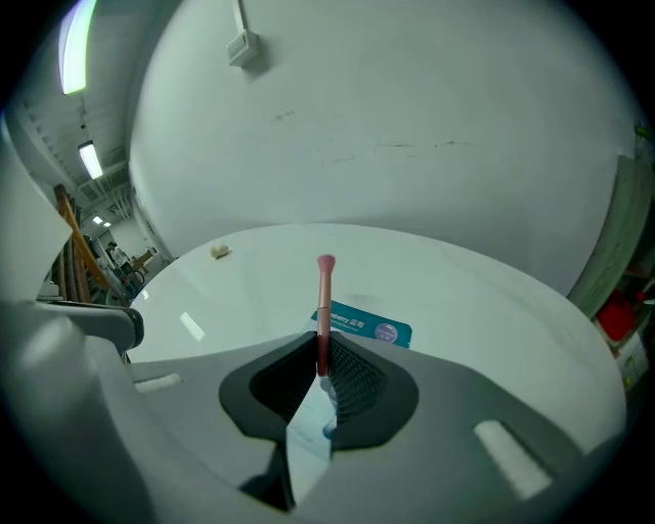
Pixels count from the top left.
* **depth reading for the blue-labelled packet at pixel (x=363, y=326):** 0.157 m
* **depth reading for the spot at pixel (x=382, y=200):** 0.340 m
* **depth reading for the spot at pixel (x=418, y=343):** 0.130 m
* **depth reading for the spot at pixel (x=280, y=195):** 0.457 m
